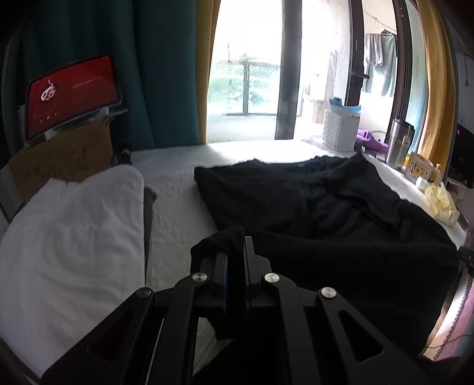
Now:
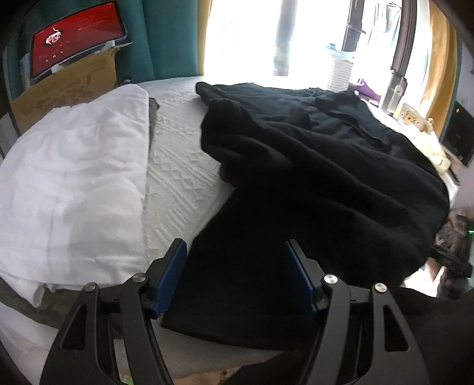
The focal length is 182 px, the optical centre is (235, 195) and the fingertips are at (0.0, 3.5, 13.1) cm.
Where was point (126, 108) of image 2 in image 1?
[120, 205]
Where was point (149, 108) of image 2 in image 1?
[144, 207]
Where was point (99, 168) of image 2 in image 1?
[96, 291]
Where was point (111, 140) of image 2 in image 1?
[106, 256]
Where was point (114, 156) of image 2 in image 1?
[110, 280]
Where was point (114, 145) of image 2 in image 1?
[109, 264]
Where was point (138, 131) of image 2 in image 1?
[133, 245]
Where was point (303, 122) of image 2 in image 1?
[310, 227]
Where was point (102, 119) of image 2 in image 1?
[97, 218]
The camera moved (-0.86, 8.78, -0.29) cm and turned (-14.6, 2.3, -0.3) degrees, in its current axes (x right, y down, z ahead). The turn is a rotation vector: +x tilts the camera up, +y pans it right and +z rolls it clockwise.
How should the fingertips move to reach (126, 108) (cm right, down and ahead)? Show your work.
Same point in image 1: (120, 205)
Lens distortion: too large to triangulate
Depth ≈ 21.4 cm
Right of the camera ≈ -16.6 cm
Down from the camera ≈ -13.1 cm
Offset = (right, down, depth) - fingertips = (-16.6, -13.1, 21.4) - (0.0, 3.5, 13.1) = (-16.6, -16.6, 8.3) cm
Would the fingertips close on that exact spot? no
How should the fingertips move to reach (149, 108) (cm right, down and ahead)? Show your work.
Same point in image 1: (144, 207)
Lens distortion: too large to triangulate
Depth ≈ 23.1 cm
Right of the camera ≈ -13.2 cm
Down from the camera ≈ -13.3 cm
Offset = (right, down, depth) - fingertips = (-13.2, -13.3, 23.1) - (0.0, 3.5, 13.1) = (-13.2, -16.8, 10.0) cm
Would the fingertips close on that exact spot? no
